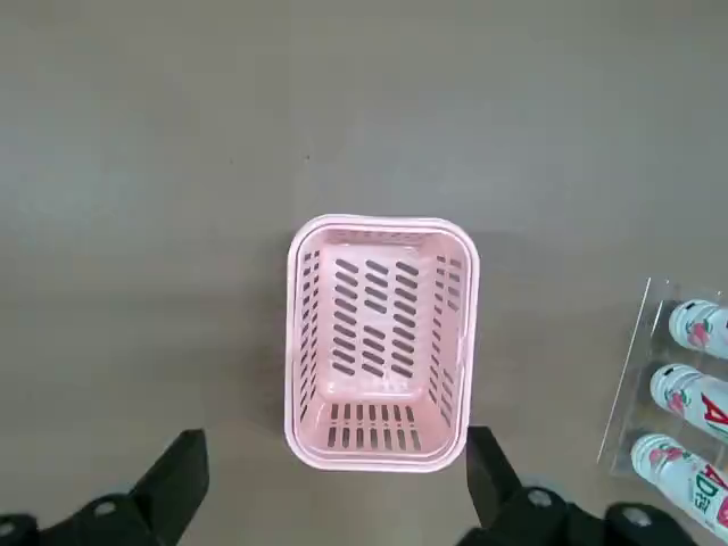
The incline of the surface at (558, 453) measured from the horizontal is 0 deg.
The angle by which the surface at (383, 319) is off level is 1 deg.
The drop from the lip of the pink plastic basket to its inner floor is 0.152 m.
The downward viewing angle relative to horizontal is 84 deg.
